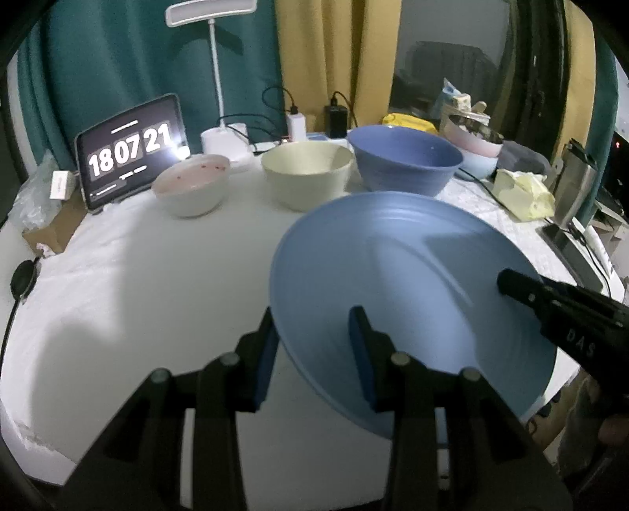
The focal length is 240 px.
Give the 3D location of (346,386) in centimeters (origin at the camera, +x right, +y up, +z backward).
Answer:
(1.5, -5.9, -9.5)

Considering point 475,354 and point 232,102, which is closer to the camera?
point 475,354

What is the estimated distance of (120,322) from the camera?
18.9cm

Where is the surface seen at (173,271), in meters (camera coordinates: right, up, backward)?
(-0.159, -0.021, -0.242)

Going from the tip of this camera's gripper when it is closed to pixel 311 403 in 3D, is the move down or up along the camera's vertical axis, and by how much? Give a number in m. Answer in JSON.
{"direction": "down", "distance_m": 0.075}

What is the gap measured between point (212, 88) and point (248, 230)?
12.77 inches

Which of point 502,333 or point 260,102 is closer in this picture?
point 502,333

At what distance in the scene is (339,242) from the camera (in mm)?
167

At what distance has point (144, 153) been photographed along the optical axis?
1.158 ft

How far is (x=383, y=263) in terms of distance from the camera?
167 mm

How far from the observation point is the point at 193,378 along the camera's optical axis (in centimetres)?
7.1

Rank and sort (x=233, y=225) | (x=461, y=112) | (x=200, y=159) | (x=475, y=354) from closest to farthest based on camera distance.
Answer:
(x=475, y=354), (x=233, y=225), (x=200, y=159), (x=461, y=112)

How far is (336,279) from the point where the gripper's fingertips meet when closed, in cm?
3.0

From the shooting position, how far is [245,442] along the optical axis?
129 millimetres

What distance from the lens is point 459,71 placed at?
65.0 centimetres

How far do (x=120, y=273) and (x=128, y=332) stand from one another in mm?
97

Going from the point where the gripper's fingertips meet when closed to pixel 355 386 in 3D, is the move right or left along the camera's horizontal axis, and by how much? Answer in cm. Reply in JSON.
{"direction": "right", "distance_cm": 2.0}

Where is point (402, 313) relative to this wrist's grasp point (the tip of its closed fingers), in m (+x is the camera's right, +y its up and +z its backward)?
(0.056, -0.002, -0.009)

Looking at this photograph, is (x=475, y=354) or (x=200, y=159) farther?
(x=200, y=159)

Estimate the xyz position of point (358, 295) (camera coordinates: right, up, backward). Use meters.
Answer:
(0.028, -0.026, -0.145)

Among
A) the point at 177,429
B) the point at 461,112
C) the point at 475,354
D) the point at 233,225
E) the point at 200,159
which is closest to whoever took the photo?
the point at 177,429

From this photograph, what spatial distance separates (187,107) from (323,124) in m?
0.296

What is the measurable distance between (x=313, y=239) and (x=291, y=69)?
0.424 metres

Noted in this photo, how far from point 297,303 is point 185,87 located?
48.5cm

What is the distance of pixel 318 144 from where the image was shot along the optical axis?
1.092ft

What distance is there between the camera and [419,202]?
0.192 metres

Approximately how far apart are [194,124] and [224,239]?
0.315 m
